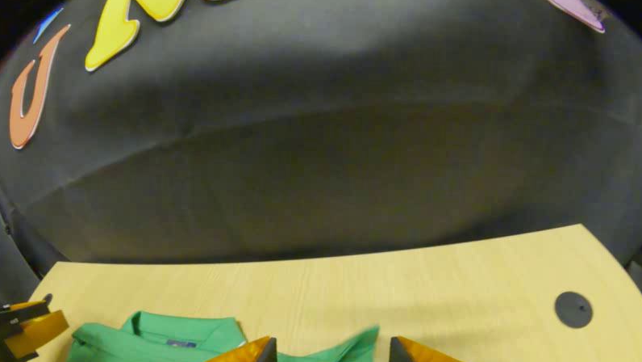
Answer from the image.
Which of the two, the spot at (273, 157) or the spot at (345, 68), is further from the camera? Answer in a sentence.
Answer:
Between the spot at (273, 157) and the spot at (345, 68), the one lying at greater depth is the spot at (273, 157).
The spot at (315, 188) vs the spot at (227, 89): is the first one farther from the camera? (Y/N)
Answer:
Y
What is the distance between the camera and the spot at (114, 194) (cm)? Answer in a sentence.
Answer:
The range from the camera to the spot at (114, 194) is 28.2 cm.
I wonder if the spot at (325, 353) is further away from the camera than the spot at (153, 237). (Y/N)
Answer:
N
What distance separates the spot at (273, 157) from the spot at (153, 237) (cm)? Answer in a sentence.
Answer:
From the spot at (273, 157) to the spot at (153, 237) it is 23.5 cm.
